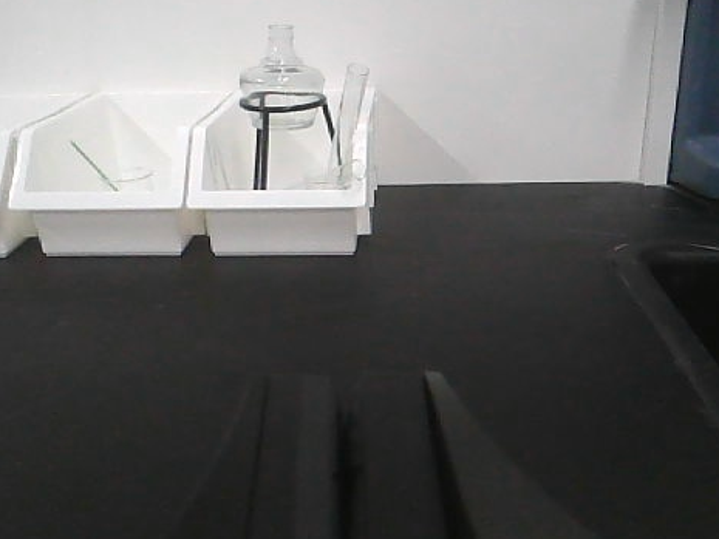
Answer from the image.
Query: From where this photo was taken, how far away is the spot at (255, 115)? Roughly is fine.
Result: Around 67 cm.
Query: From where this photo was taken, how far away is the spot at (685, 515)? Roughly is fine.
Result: Around 36 cm.
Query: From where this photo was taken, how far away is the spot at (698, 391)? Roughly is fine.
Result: Around 45 cm.
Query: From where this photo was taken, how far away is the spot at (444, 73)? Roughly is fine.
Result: Around 80 cm.
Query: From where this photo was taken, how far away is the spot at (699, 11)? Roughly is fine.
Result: Around 75 cm.
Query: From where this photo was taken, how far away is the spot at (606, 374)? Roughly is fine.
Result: Around 47 cm.
